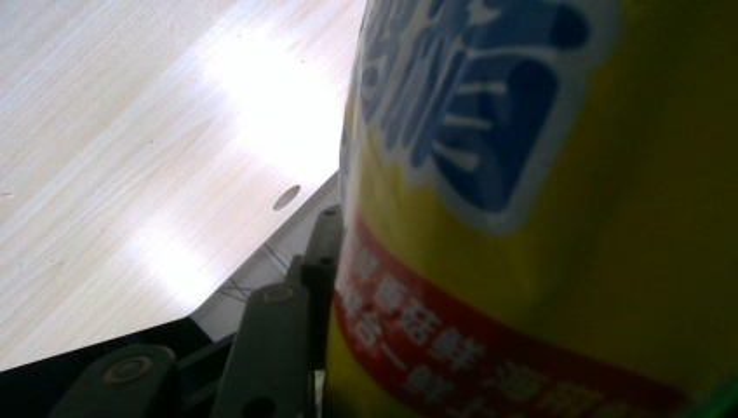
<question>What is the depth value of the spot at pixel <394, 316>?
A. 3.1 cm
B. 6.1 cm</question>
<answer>B. 6.1 cm</answer>
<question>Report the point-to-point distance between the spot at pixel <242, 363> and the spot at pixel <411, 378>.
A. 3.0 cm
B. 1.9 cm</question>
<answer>A. 3.0 cm</answer>
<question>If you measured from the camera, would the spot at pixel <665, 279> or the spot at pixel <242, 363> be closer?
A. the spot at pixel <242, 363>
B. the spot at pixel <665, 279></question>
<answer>B. the spot at pixel <665, 279></answer>
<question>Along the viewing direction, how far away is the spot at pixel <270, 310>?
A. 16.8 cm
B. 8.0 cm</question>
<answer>B. 8.0 cm</answer>
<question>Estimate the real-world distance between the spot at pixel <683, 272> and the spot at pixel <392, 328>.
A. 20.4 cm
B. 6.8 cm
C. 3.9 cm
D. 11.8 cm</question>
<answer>C. 3.9 cm</answer>
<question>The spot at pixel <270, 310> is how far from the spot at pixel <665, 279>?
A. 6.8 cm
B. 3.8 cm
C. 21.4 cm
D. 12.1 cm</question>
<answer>A. 6.8 cm</answer>
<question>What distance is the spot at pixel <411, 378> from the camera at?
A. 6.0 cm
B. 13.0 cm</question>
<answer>A. 6.0 cm</answer>
